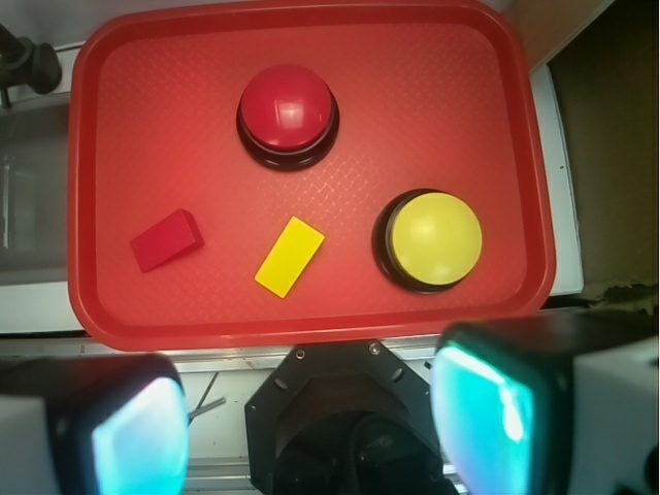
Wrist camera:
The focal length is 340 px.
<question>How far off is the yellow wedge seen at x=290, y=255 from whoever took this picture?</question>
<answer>I'd say 10.6 in.</answer>
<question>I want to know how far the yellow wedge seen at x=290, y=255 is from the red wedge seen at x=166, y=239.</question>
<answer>About 4.0 in, straight-line.</answer>
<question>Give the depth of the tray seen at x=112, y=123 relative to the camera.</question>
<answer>Depth: 11.4 in.</answer>
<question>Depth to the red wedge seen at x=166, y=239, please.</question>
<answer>I'd say 10.7 in.</answer>
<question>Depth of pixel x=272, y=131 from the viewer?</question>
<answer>Somewhere near 10.0 in.</answer>
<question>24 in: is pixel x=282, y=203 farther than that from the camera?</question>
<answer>no</answer>
